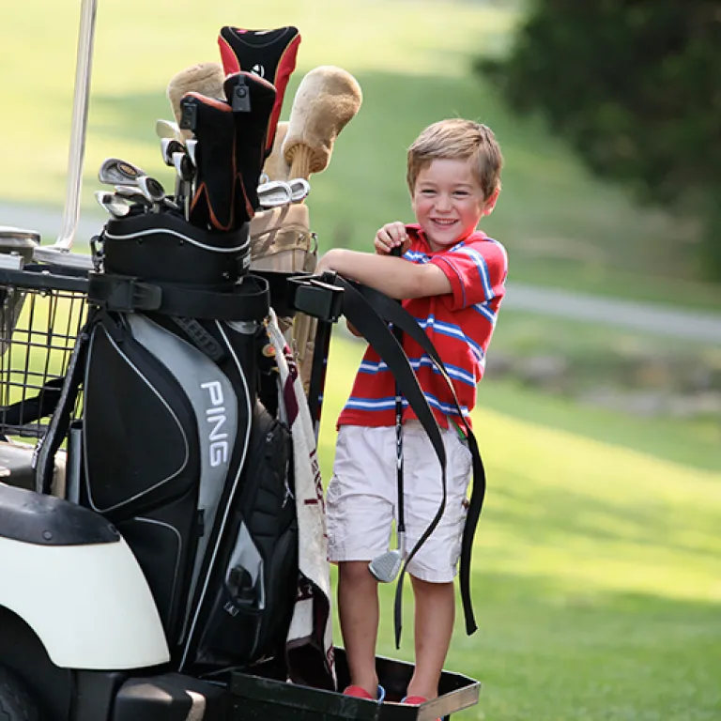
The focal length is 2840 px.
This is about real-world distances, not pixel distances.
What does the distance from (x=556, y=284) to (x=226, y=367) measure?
3320 centimetres

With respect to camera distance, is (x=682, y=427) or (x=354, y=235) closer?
(x=682, y=427)

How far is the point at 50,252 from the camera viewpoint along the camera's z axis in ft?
17.0

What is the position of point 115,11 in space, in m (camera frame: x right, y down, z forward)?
(-3.70, -5.26, 42.75)

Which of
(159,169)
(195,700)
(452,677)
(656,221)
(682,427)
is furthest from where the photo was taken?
(656,221)

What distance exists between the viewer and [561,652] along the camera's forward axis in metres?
10.8

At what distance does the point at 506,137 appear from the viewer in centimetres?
4403

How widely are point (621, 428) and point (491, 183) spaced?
23422 millimetres

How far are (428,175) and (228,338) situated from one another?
74 cm

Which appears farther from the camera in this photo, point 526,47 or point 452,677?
point 526,47

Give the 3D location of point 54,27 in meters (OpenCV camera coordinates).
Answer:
(-4.18, -4.55, 38.75)

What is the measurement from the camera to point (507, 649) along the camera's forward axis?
35.9 ft

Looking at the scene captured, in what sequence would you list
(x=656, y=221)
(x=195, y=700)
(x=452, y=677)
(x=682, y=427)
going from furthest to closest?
(x=656, y=221) → (x=682, y=427) → (x=452, y=677) → (x=195, y=700)

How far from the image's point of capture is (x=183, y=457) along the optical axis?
166 inches

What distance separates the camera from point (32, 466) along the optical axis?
4949mm

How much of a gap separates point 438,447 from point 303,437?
0.71 feet

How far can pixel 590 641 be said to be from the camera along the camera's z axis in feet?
38.5

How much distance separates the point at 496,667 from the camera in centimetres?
965

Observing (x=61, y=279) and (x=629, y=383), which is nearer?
(x=61, y=279)

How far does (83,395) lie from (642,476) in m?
18.9

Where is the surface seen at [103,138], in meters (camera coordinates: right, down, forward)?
(-3.13, -2.70, 34.53)

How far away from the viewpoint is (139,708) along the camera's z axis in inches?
162

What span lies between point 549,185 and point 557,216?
1.42 meters
